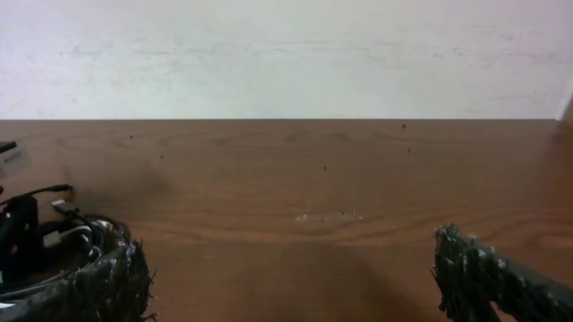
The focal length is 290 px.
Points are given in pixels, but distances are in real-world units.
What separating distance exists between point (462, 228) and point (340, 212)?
14.0 centimetres

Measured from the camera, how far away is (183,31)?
53.6 centimetres

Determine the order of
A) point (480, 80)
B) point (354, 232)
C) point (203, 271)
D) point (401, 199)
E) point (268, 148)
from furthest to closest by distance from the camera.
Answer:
point (480, 80), point (268, 148), point (401, 199), point (354, 232), point (203, 271)

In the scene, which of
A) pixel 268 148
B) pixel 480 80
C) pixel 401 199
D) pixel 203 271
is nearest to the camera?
pixel 203 271

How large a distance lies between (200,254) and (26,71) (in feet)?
1.922

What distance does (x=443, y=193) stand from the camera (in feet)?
1.285

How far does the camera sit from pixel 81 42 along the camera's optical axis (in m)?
0.553

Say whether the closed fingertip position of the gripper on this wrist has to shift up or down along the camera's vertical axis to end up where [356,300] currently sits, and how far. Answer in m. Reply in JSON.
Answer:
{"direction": "down", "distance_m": 0.094}

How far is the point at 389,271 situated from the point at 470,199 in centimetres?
17.5

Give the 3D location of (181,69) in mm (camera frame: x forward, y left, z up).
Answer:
(571, 202, 178)

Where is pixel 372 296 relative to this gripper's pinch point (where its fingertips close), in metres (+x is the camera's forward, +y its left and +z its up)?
(0.171, -0.081, -0.091)

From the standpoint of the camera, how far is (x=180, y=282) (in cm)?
28.4

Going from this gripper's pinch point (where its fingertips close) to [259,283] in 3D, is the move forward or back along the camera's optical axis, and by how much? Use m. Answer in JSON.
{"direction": "forward", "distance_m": 0.185}

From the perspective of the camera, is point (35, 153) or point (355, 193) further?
point (35, 153)

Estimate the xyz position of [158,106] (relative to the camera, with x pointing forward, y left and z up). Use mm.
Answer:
(611, 264, 112)

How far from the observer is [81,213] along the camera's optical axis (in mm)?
341

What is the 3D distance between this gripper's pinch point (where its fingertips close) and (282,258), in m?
0.223

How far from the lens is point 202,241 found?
329 millimetres

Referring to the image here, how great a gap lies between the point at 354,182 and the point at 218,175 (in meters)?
0.201

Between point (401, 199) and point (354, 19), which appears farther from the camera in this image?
point (354, 19)

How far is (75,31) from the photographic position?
21.40 inches

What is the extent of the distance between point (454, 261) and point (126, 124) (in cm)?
65.7

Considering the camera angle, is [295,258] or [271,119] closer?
[295,258]

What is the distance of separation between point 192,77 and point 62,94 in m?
0.290

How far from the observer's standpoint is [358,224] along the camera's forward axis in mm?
345

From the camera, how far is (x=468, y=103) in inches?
22.91

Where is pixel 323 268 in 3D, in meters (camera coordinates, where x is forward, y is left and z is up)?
(0.293, -0.040, -0.110)
